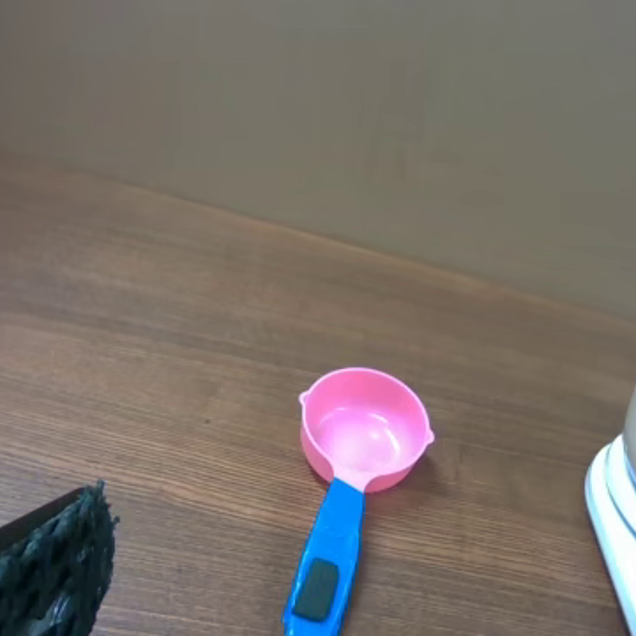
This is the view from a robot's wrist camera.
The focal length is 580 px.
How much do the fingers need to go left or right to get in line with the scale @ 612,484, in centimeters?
For the scale @ 612,484: 13.2cm to the right.
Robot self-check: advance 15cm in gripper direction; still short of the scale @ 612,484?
Yes
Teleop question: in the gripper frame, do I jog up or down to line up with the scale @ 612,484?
Go down.
